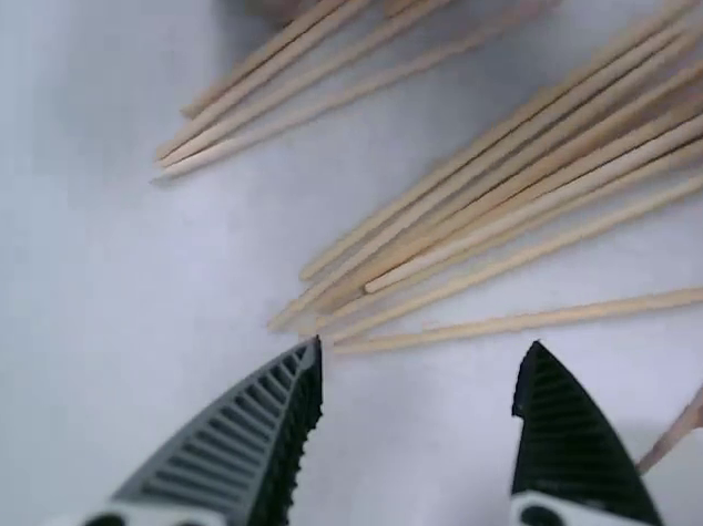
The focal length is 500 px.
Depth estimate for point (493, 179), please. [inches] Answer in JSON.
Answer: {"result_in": 7.4}
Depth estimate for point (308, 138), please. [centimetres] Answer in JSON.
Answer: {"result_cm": 21.6}
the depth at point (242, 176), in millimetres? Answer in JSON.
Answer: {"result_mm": 233}
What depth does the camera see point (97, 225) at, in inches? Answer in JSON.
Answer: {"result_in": 10.9}
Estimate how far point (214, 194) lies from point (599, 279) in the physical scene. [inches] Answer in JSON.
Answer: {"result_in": 6.7}
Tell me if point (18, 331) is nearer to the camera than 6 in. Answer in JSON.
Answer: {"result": false}
